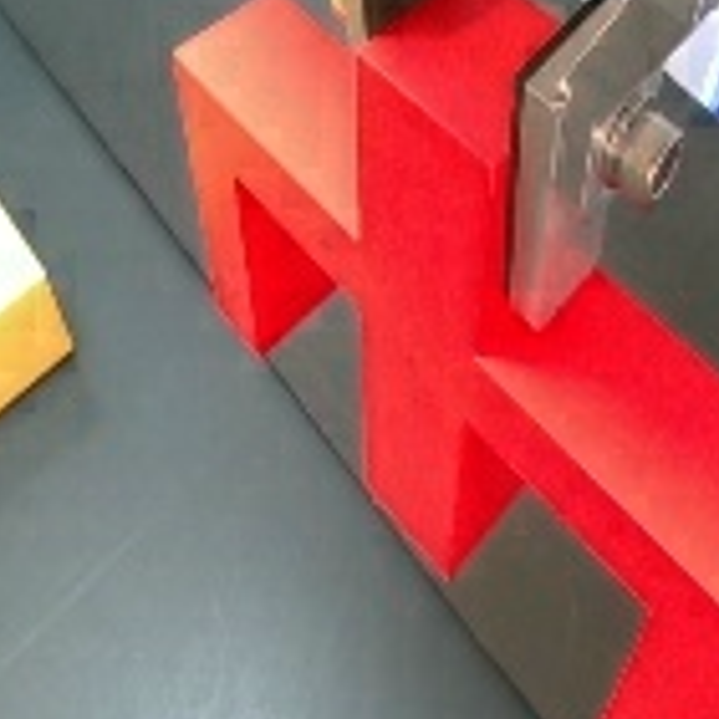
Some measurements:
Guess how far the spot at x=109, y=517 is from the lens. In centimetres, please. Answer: 41.9 centimetres
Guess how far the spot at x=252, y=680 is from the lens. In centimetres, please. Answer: 38.1 centimetres
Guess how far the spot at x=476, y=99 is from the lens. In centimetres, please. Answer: 12.3 centimetres
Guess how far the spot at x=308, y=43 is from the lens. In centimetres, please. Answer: 18.4 centimetres
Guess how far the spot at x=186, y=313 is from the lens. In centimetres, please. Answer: 47.3 centimetres
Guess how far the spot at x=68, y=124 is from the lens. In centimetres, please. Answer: 54.0 centimetres
